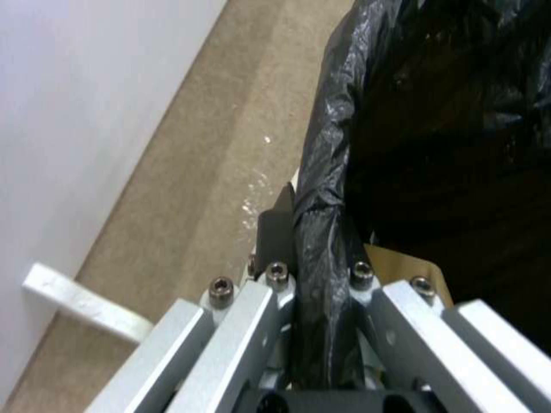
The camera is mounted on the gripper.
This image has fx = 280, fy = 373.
The range from the camera to the spot at x=86, y=147 is 0.369 m.
The range from the camera to the spot at x=521, y=27 is 0.156 m.
The range from the camera to the spot at x=236, y=131 is 0.585 m.
